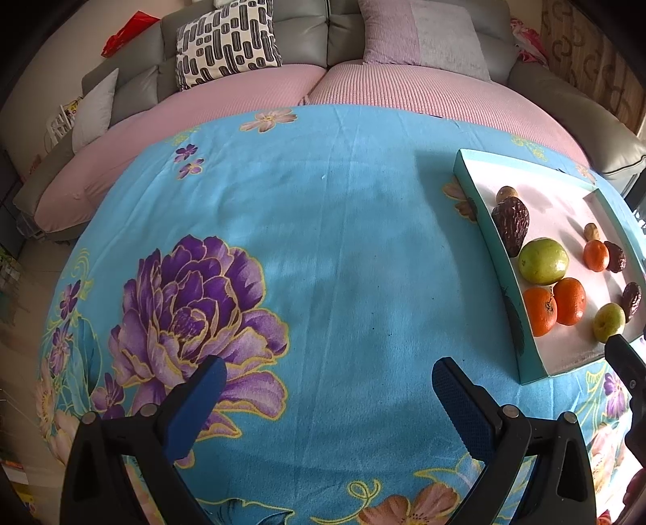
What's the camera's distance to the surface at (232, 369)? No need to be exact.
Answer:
15 cm
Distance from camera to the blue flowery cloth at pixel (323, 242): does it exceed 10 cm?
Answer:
Yes
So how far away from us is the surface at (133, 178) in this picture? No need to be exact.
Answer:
28 cm
